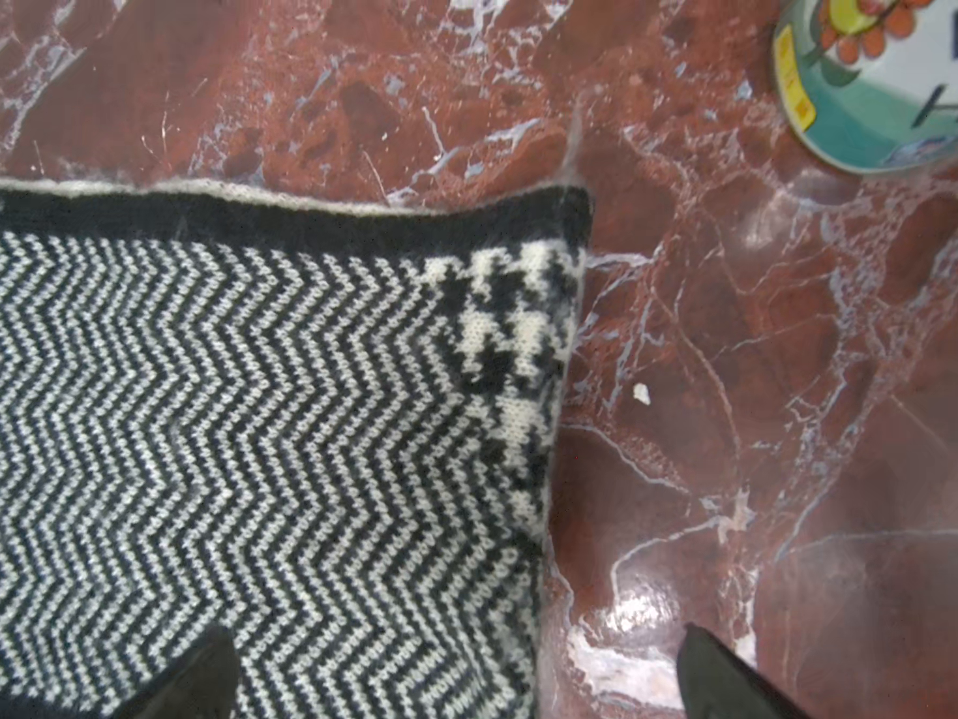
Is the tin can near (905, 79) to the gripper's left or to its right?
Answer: Looks like right.
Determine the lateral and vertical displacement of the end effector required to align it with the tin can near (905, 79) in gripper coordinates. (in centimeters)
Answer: The gripper should go 12.2 cm to the right and 10.6 cm up.
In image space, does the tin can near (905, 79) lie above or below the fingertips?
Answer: The tin can near (905, 79) appears above the fingertips in the 2D image.
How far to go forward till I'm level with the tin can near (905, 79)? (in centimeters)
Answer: Estimated 8.1 cm.
